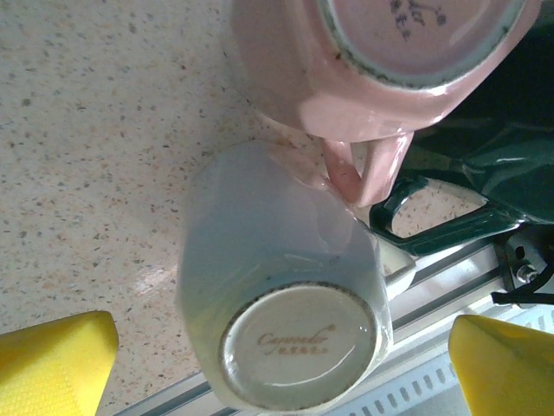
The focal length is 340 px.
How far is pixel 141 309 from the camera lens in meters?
0.21

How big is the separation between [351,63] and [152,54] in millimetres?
126

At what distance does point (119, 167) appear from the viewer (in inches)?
6.97

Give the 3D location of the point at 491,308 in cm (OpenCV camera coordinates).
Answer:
(16.1, 7.6, 25.1)

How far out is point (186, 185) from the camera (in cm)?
18.6

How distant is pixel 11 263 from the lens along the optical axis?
0.18m

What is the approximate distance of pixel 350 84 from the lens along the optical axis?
7.2 centimetres

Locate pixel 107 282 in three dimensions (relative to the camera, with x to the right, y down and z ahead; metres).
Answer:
(-0.100, 0.044, 0.198)

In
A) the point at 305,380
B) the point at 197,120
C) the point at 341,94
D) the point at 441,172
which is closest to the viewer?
the point at 341,94

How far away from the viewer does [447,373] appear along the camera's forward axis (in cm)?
26.6

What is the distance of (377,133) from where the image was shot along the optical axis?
0.09 metres

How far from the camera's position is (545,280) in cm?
22.4

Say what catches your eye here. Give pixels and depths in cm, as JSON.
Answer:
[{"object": "pink mug", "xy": [355, 61], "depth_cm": 7.0}, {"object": "table", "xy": [95, 130], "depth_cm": 16.9}, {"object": "white mug", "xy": [277, 286], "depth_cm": 8.6}]

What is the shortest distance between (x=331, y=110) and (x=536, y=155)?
6.6 centimetres

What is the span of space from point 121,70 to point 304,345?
15.0 centimetres

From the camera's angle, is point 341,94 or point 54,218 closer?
point 341,94

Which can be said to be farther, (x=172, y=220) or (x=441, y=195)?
(x=441, y=195)

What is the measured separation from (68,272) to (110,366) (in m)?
0.13
